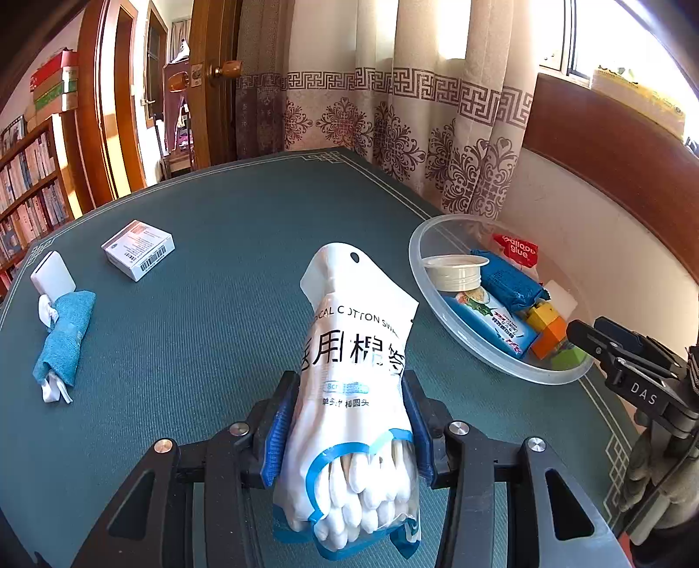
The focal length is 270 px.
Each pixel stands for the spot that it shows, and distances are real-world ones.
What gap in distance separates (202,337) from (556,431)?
30.0 cm

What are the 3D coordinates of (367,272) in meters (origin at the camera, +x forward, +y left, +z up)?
(0.120, -0.007, 0.016)

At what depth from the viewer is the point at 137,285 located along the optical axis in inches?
8.51

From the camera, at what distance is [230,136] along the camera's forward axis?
2.185ft

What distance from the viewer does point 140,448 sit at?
122mm

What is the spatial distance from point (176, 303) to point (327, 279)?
0.175 meters

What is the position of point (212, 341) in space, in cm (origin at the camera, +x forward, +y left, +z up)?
(18.9, 10.8, -2.7)

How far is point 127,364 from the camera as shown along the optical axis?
0.160 meters

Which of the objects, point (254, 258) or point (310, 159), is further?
point (310, 159)

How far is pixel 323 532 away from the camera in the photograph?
6.1 cm

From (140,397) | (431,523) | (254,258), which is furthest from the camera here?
(254,258)

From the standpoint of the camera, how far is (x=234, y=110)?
64.6 cm

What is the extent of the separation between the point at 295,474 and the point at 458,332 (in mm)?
145

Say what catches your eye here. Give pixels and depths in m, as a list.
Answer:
- worktop (218, 262): 0.249 m
- white box (137, 249): 0.221 m

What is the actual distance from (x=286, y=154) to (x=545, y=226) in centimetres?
48.5

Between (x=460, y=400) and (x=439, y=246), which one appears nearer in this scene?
(x=460, y=400)

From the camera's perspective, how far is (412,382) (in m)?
0.102

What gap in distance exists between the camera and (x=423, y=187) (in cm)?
39.7
